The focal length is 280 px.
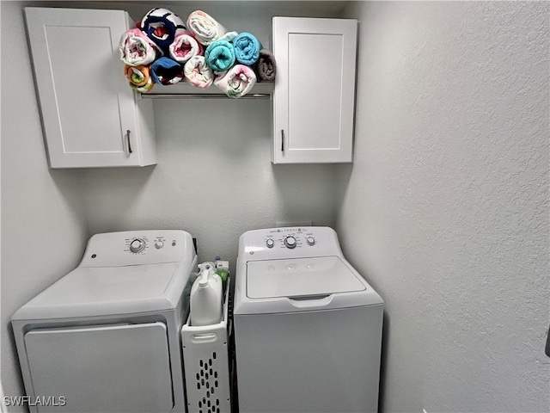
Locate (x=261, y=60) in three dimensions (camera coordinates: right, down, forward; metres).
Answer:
(-0.07, -0.76, 1.45)

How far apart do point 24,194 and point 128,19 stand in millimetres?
978

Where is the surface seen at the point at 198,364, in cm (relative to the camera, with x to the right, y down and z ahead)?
(-35, 73, 128)

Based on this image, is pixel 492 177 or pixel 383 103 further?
pixel 383 103

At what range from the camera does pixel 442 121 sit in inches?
35.9

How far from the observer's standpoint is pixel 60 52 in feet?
4.46

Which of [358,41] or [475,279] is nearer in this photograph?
[475,279]

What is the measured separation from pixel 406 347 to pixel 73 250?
1845 millimetres

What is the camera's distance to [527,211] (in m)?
0.66

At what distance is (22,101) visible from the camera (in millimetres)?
1312

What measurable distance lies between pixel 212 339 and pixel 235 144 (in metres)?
1.19

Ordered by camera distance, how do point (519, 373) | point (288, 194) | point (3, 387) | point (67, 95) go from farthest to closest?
point (288, 194)
point (67, 95)
point (3, 387)
point (519, 373)

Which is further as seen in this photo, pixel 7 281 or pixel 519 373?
pixel 7 281

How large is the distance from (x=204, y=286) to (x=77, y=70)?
1238 millimetres

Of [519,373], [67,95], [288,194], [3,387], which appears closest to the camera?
[519,373]

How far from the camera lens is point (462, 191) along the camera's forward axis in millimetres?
841

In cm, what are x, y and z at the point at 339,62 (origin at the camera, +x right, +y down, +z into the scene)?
(35, -78, 151)

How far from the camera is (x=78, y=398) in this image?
121 cm

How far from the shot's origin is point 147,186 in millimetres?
1860

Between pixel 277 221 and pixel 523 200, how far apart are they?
149 centimetres

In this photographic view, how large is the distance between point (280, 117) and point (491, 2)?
0.98 m

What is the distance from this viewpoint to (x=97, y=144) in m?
1.48

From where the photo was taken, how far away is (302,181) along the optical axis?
2.00 metres
